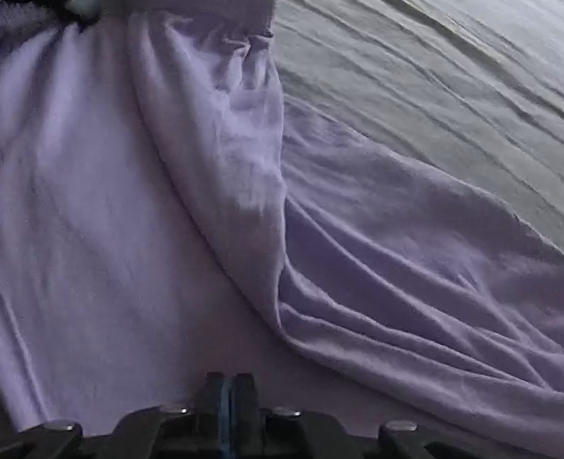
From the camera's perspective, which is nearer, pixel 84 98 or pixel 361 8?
pixel 84 98

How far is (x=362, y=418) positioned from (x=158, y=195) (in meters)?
0.098

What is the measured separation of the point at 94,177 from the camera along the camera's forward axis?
168 mm

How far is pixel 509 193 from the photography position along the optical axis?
0.871 ft

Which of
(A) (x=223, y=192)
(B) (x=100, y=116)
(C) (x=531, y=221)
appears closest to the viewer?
(A) (x=223, y=192)

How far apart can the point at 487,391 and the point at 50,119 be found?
0.183m

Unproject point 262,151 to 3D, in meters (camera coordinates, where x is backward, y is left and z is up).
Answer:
(-0.203, 0.007, 0.030)

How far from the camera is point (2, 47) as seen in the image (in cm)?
22.1

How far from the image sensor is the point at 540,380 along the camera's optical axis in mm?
162

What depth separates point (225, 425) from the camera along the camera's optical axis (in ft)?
0.325

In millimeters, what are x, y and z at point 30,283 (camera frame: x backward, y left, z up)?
(-136, 70, -15)

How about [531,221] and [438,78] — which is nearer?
[531,221]

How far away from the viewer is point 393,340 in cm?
15.6

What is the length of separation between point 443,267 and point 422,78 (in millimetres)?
185

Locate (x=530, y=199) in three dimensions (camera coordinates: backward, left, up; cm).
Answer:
(-26.9, -13.8, 1.8)

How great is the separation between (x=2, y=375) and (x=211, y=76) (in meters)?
0.163

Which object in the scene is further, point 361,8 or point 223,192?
point 361,8

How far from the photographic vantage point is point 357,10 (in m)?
0.395

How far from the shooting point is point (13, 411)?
11.9 centimetres

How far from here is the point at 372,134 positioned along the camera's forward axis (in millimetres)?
259

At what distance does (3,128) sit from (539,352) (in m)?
0.212

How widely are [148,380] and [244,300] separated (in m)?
0.038

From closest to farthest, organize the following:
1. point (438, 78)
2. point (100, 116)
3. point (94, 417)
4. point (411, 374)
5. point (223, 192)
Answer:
point (94, 417), point (411, 374), point (223, 192), point (100, 116), point (438, 78)
